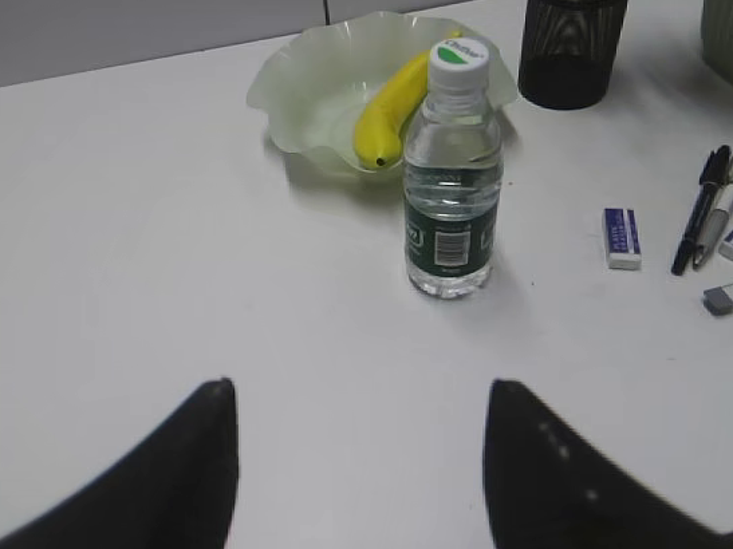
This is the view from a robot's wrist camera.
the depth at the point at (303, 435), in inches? 15.2 in.
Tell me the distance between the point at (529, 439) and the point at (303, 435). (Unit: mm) 305 mm.
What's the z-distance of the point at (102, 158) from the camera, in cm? 57.5 cm.
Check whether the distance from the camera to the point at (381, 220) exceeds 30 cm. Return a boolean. True
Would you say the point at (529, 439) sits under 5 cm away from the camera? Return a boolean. False
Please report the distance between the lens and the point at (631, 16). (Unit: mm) 668 mm.
